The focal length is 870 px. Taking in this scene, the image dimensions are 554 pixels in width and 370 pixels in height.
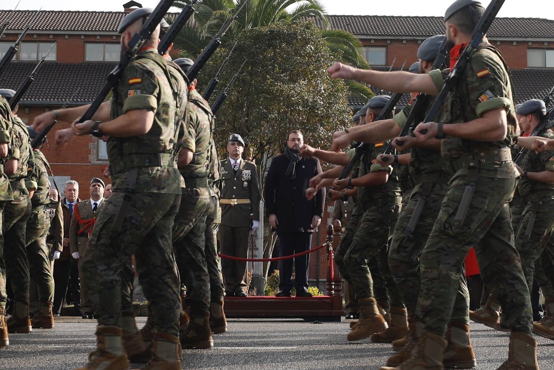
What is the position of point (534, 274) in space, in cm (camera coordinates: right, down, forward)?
(290, 101, 969)

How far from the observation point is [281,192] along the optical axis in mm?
12353

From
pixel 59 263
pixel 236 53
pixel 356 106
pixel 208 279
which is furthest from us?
pixel 356 106

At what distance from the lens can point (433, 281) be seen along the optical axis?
4.94 m

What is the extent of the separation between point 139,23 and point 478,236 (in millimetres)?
2536

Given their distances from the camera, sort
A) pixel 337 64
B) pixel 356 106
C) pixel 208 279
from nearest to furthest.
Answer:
pixel 337 64, pixel 208 279, pixel 356 106

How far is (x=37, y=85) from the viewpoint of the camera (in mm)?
40914

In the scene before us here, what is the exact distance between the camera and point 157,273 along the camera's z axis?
521 cm

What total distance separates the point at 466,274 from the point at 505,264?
7677mm

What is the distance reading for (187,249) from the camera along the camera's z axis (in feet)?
22.8

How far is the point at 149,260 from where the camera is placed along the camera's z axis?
5232mm

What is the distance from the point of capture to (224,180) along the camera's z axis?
12317mm

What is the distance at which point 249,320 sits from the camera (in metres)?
12.5

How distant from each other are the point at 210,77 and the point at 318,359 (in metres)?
19.9

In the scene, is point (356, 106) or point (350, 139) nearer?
point (350, 139)

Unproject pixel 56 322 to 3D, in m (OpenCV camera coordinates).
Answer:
(-2.81, 1.76, 11.11)

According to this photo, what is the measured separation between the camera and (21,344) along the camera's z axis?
7.62 m

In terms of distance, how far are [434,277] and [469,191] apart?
531 mm

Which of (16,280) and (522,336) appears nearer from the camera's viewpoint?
(522,336)

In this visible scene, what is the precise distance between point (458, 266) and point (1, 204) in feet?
14.5

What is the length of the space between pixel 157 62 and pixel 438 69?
1.93 m

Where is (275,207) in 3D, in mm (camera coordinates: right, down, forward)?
(-15, 320, 12377)

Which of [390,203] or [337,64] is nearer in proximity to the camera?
[337,64]
